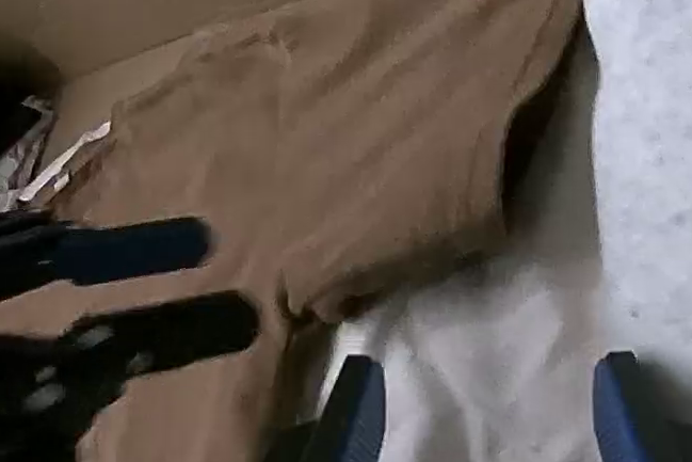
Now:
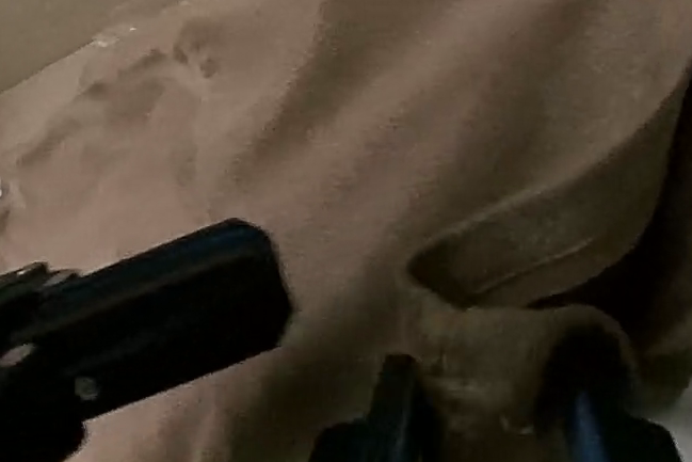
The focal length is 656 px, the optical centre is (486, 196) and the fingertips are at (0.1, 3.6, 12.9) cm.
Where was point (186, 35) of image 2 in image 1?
[279, 26]
